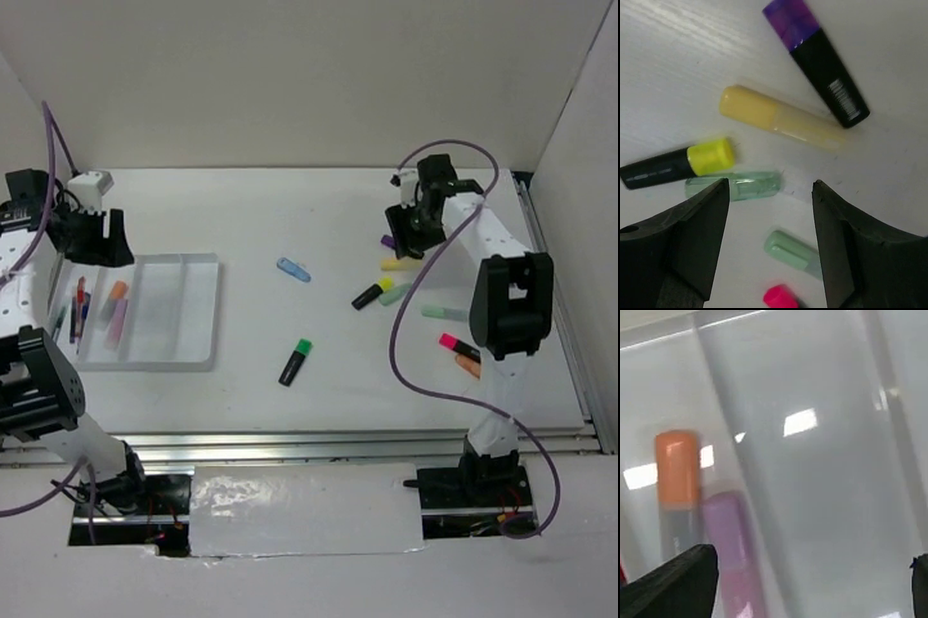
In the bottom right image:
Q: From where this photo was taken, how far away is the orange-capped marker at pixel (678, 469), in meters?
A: around 0.301 meters
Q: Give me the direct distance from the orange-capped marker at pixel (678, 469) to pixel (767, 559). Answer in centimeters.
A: around 8.1 centimeters
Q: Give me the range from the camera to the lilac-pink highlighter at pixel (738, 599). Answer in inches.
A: around 12.5 inches
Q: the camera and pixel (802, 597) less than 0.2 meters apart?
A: no
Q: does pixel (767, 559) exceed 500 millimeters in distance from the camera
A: no
